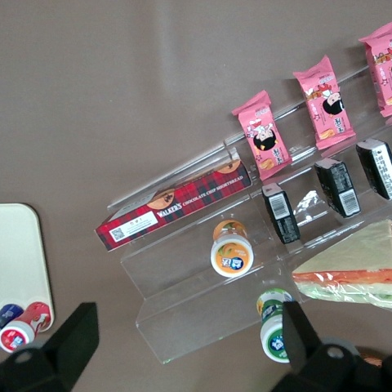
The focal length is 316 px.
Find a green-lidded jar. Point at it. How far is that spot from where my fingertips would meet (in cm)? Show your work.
Where the fingertips would meet: pixel (192, 304), depth: about 15.5 cm
Green-lidded jar: pixel (274, 339), depth: about 36.0 cm
Forward = object depth - fingertip depth = 36.0 - 15.5 = 20.5 cm
Right of the fingertips: about 8.1 cm
Down from the fingertips: about 11.1 cm
Distance = sqrt(forward^2 + right^2 + down^2) = sqrt(20.5^2 + 8.1^2 + 11.1^2) = 24.7 cm
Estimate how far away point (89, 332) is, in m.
0.132
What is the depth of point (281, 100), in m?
0.524
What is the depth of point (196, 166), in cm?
54.8
